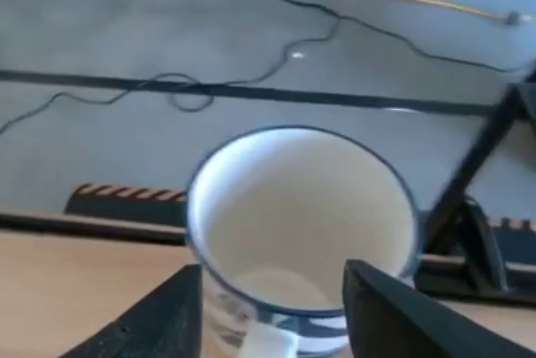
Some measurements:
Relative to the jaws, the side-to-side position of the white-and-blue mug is 0.016 m right.
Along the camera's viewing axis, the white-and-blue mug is 0.190 m out.
